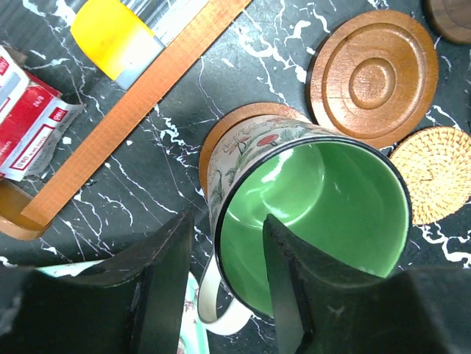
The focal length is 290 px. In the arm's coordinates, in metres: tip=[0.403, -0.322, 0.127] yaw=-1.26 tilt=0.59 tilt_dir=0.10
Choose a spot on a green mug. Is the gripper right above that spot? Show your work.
Green mug: at (327, 184)
Spot straight below the gripper: (226, 215)
Offset right in the image ~ 0.090 m
Offset up in the image ~ -0.009 m (as if seen from straight overhead; perspective puts the point's pixel above the landing spot)
Image right, in the arm's axes = (cos(yaw), sin(yaw)) = (cos(-1.26), sin(-1.26)) = (0.306, -0.952)
Image up, in the arm's axes = (-sin(yaw), cos(yaw)) = (0.952, 0.306)
Move = offset right * image right + offset up * image up = 0.090 * (0.306, -0.952) + (-0.009) * (0.952, 0.306) = (0.019, -0.088) m
Goal = tip + move = (0.403, -0.322) + (0.019, -0.088) = (0.422, -0.410) m
Length of the move = sqrt(0.019**2 + (-0.088)**2) = 0.090 m
Lined up (within 0.02 m)? 0.090 >= 0.02, so no
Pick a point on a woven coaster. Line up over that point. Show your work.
Woven coaster: at (432, 160)
Spot straight below the gripper: (226, 215)
Offset right in the image ~ 0.203 m
Offset up in the image ~ 0.002 m
Image right, in the arm's axes = (cos(yaw), sin(yaw)) = (cos(-1.26), sin(-1.26)) = (0.306, -0.952)
Image up, in the arm's axes = (-sin(yaw), cos(yaw)) = (0.952, 0.306)
Move = offset right * image right + offset up * image up = 0.203 * (0.306, -0.952) + 0.002 * (0.952, 0.306) = (0.064, -0.193) m
Goal = tip + move = (0.403, -0.322) + (0.064, -0.193) = (0.467, -0.515) m
Length of the move = sqrt(0.064**2 + (-0.193)**2) = 0.203 m
Lined up to begin with (within 0.02 m)? 0.203 >= 0.02, so no
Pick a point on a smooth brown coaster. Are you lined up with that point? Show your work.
Smooth brown coaster: at (372, 88)
Spot straight below the gripper: (226, 215)
Offset right in the image ~ 0.133 m
Offset up in the image ~ 0.065 m
Image right, in the arm's axes = (cos(yaw), sin(yaw)) = (cos(-1.26), sin(-1.26)) = (0.306, -0.952)
Image up, in the arm's axes = (-sin(yaw), cos(yaw)) = (0.952, 0.306)
Move = offset right * image right + offset up * image up = 0.133 * (0.306, -0.952) + 0.065 * (0.952, 0.306) = (0.103, -0.107) m
Goal = tip + move = (0.403, -0.322) + (0.103, -0.107) = (0.506, -0.429) m
Length of the move = sqrt(0.103**2 + (-0.107)**2) = 0.149 m
Lined up (within 0.02 m)? 0.149 >= 0.02, so no
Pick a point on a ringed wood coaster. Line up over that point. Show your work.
Ringed wood coaster: at (449, 15)
Spot straight below the gripper: (226, 215)
Offset right in the image ~ 0.188 m
Offset up in the image ~ 0.120 m
Image right, in the arm's axes = (cos(yaw), sin(yaw)) = (cos(-1.26), sin(-1.26)) = (0.306, -0.952)
Image up, in the arm's axes = (-sin(yaw), cos(yaw)) = (0.952, 0.306)
Move = offset right * image right + offset up * image up = 0.188 * (0.306, -0.952) + 0.120 * (0.952, 0.306) = (0.172, -0.142) m
Goal = tip + move = (0.403, -0.322) + (0.172, -0.142) = (0.575, -0.464) m
Length of the move = sqrt(0.172**2 + (-0.142)**2) = 0.223 m
Lined up to begin with (within 0.02 m)? 0.223 >= 0.02, so no
